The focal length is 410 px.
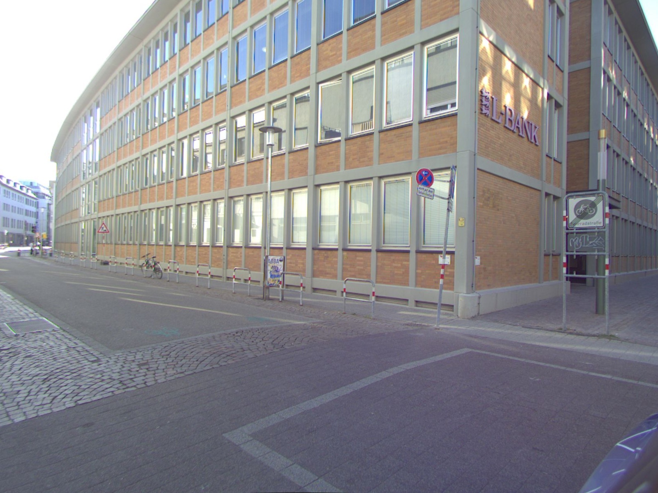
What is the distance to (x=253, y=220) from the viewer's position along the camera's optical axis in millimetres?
15741

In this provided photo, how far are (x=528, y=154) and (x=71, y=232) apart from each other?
4319 centimetres

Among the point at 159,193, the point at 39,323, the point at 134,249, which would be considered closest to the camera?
the point at 39,323

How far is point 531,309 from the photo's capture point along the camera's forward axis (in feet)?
35.2

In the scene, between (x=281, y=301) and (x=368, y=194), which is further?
(x=368, y=194)

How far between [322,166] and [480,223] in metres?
5.14

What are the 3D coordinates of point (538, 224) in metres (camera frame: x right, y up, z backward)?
(6.60, 0.67, -13.37)

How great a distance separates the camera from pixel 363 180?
12.0m

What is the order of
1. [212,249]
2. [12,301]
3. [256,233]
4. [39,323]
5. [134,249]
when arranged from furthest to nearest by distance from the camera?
1. [134,249]
2. [212,249]
3. [256,233]
4. [12,301]
5. [39,323]

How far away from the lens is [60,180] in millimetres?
50648

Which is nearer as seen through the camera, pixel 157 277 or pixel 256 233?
pixel 256 233

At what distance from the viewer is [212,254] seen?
1760cm

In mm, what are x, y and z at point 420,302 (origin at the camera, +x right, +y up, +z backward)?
(2313, -1373, -10647)

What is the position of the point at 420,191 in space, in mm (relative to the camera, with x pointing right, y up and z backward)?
(1819, 1054, -8248)

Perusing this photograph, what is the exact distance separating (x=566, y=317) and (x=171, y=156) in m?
19.3

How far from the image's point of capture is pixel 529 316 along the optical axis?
934cm

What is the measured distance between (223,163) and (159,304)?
929 cm

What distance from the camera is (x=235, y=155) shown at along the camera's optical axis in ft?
54.7

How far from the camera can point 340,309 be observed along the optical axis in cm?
996

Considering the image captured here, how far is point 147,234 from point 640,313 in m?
22.1

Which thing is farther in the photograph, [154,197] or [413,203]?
[154,197]

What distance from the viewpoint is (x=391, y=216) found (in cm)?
1137

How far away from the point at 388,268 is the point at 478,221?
8.45 ft
